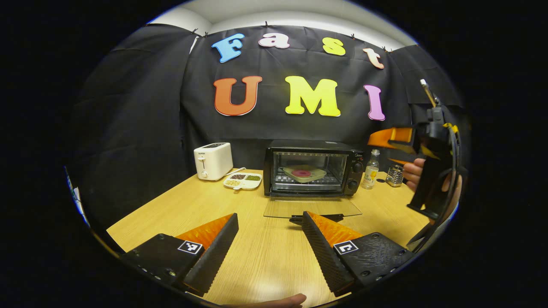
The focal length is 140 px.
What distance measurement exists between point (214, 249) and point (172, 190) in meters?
0.521

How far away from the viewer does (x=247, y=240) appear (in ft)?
0.818

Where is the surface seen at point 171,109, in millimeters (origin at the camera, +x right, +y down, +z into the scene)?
(-605, -326, 606)

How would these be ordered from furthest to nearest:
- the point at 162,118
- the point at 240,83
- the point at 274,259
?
the point at 240,83 → the point at 162,118 → the point at 274,259

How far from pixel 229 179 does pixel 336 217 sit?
1.427ft

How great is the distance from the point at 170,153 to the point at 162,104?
339mm

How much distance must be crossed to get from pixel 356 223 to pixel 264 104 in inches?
30.07

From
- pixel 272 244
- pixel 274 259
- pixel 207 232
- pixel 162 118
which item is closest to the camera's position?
pixel 207 232

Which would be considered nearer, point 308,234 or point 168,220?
point 308,234

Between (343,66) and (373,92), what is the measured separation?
282 mm

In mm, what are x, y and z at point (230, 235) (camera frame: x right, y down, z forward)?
(-40, 88, 110)

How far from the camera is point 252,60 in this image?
0.667m

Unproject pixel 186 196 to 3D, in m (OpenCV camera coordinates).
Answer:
(-0.310, 0.163, 0.406)

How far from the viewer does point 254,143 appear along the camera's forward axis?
0.771 meters

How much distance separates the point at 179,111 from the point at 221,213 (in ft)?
2.514

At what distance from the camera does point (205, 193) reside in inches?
17.69

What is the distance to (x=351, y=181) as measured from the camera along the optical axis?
1.301 feet

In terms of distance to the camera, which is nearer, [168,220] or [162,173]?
[168,220]

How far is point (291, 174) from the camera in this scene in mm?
500

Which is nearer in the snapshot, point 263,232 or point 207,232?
point 207,232

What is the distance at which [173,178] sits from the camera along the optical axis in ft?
2.267

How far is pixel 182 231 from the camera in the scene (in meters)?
0.234

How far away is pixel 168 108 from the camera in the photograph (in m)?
0.587
